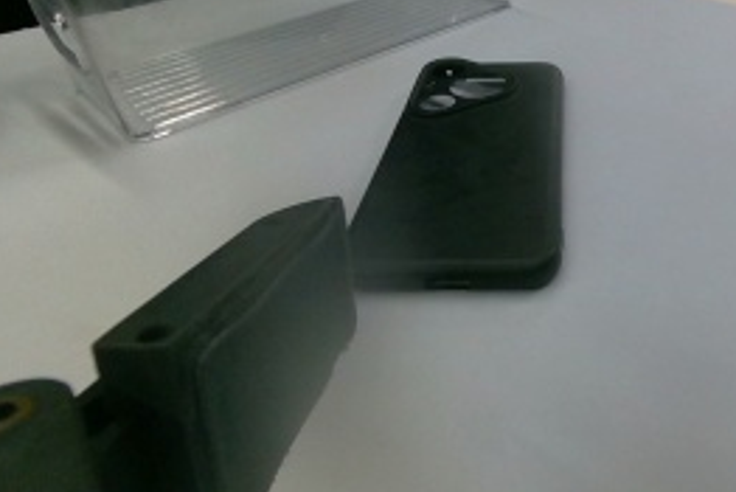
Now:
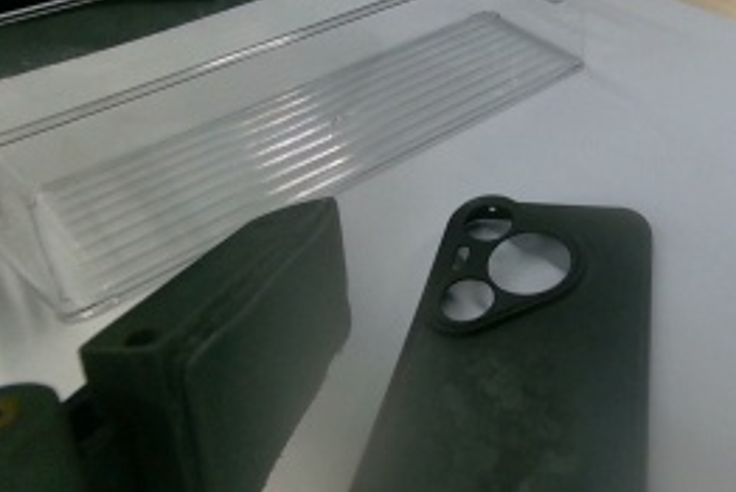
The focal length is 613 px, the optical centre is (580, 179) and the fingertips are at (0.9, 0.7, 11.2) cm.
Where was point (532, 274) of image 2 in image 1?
[479, 90]
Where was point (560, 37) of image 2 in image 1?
out of view
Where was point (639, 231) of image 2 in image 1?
[553, 71]
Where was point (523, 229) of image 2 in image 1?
[473, 75]
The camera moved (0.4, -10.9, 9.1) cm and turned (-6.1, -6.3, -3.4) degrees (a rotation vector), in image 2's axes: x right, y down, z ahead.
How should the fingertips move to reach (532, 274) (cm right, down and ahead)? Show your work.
Same point in image 1: (479, 90)
Lens distortion: small
Without the rotation = (479, 90) rotated by (6.1, 6.3, 3.4) degrees = (553, 20)
Parallax in y = 20 − 274 = -254 px
Pixels from centre = 20 − 179 = -159 px
Depth = (focal length × move down − pixels from centre × move ahead) ÷ parallax = (613 × (-10.9) − (-159) × 9.1) ÷ (-254) = (-6681.7 − (-1446.9)) ÷ (-254) = -5234.8 ÷ (-254) = 20.6 cm
Right of the camera = (x − centre x) × depth ÷ focal length = (532 − 580) × 20.6 ÷ 613 = -1.6 cm
Down from the camera = (y − centre y) × depth ÷ focal length = (274 − 179) × 20.6 ÷ 613 = 3.2 cm
From the fingertips = (right, down, depth) − fingertips = (-1.6, 3.2, 20.6) − (0.9, 0.7, 11.2) = (-2.5, 2.5, 9.4) cm
Would closing now pinch that exact spot? no
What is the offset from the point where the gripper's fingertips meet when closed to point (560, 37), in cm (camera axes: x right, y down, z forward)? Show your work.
Same point in image 1: out of view, so can't triangulate
Estimated depth ≈ 30.8 cm
Right of the camera = (x − centre x) × depth ÷ focal length = (560 − 580) × 30.8 ÷ 613 = -1.0 cm
Down from the camera = (y − centre y) × depth ÷ focal length = (37 − 179) × 30.8 ÷ 613 = -7.1 cm
From the fingertips = (right, down, depth) − fingertips = (-1.0, -7.1, 30.8) − (0.9, 0.7, 11.2) = (-1.9, -7.8, 19.6) cm
Would closing now pinch that exact spot? no
